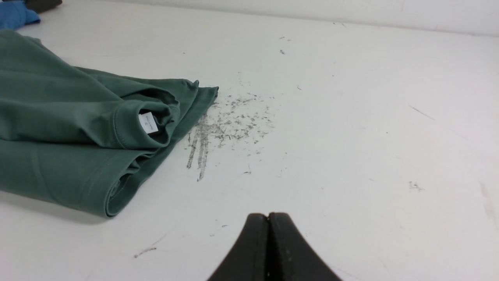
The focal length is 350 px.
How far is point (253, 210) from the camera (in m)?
0.312
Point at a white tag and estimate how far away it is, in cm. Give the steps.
Pixel: (148, 122)
Edge pixels: (144, 112), (151, 133)
Size in the image = sqrt((151 - 144)^2 + (133 - 112)^2) = 22 px
True size: about 2.2 cm
Depth = focal length * true size / size in the image = 350 * 2.2 / 22 = 35.0 cm
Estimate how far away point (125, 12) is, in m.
0.746
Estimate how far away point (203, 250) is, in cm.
27.6
